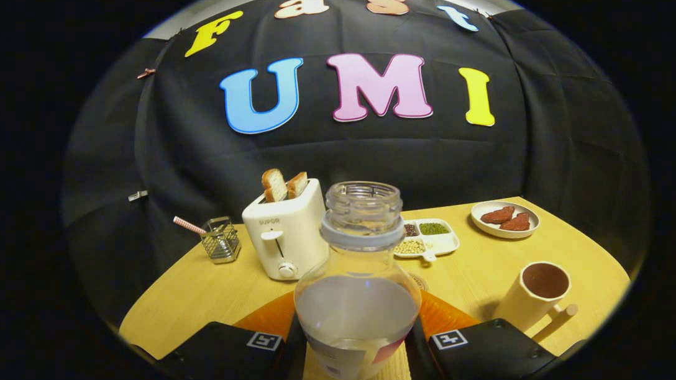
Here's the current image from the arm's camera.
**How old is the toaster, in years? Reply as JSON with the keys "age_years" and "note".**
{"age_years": null, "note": "The toaster's age can't be told from the photo."}

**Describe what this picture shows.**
A gripper's view of a wooden table with a clear open bottle in front, a white toaster holding bread, a wire basket, a divided dish, a plate of food and a mug, against a black cloth with colourful letters.

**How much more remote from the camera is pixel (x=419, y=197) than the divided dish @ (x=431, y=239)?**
30.6 cm

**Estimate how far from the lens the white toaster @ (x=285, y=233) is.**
30.7 cm

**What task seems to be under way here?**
Gripping or moving an open bottle

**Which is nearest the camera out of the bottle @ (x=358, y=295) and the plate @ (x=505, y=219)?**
The bottle

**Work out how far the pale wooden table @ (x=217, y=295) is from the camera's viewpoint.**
28.5 cm

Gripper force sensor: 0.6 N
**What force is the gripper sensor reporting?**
0.6 N

